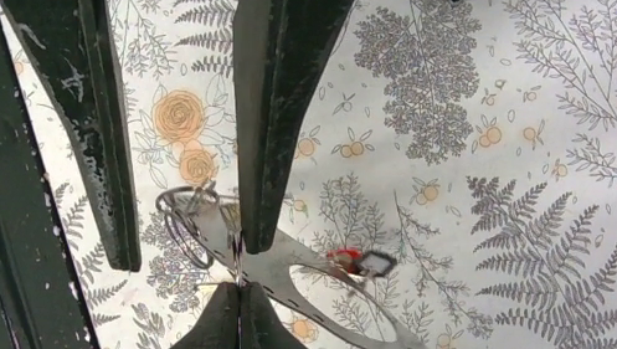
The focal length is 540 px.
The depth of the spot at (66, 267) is 39.0 centimeters.
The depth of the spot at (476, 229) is 39.5 centimeters.
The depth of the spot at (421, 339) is 38.6 centimeters.
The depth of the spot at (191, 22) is 41.2 centimeters.
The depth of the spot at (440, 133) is 40.3 centimeters.
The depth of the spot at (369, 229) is 39.5 centimeters.
